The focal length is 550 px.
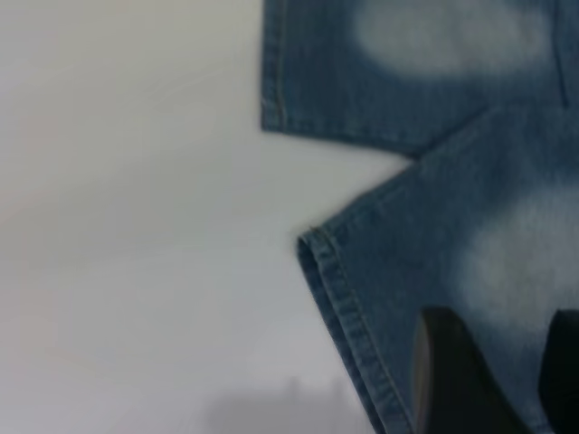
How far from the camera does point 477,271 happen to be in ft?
1.349

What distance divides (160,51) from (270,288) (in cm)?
22.8

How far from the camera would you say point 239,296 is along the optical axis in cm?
41.3

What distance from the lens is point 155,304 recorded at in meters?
0.409

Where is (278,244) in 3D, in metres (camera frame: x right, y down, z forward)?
(-0.013, 0.016, 0.426)

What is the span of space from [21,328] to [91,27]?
260 mm

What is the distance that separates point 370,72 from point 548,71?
151mm

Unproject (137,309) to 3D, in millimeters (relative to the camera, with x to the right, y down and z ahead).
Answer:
(-115, 63, 408)

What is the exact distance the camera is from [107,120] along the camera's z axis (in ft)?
1.494

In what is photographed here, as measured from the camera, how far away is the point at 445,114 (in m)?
0.457

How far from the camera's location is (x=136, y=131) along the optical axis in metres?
0.453

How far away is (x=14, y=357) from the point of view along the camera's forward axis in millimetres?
394

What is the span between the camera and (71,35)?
48.1 centimetres

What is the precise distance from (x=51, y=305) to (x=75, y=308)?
0.018m

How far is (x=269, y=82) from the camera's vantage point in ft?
1.530

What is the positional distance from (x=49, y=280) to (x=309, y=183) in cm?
20.9

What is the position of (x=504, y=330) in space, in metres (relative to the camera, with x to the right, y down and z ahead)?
(0.149, 0.077, 0.399)

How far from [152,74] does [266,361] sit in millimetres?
256
